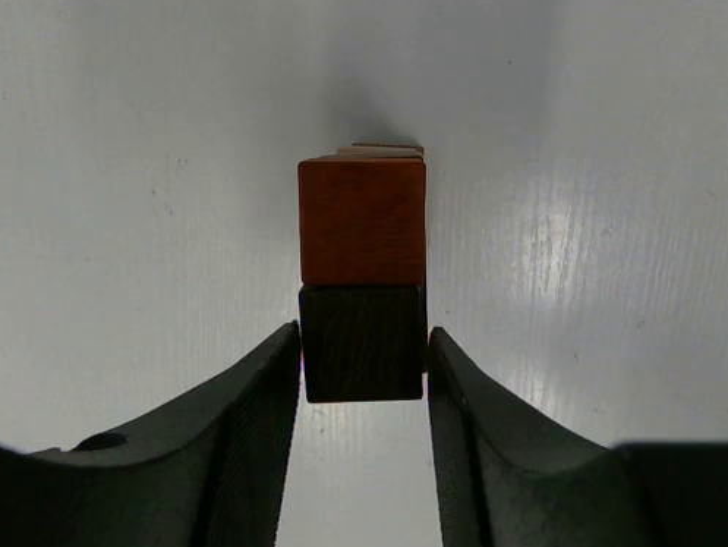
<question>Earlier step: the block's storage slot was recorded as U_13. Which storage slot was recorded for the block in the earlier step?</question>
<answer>Slot U_13</answer>
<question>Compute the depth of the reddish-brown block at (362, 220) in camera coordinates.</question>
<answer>0.136 m</answer>
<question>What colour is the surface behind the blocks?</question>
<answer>Light grey</answer>
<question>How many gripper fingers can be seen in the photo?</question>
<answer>Two fingers</answer>
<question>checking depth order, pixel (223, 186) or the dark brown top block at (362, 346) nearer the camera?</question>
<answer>the dark brown top block at (362, 346)</answer>
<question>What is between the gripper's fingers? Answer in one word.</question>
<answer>Block</answer>
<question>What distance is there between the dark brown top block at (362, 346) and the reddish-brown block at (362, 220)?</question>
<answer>0.031 m</answer>
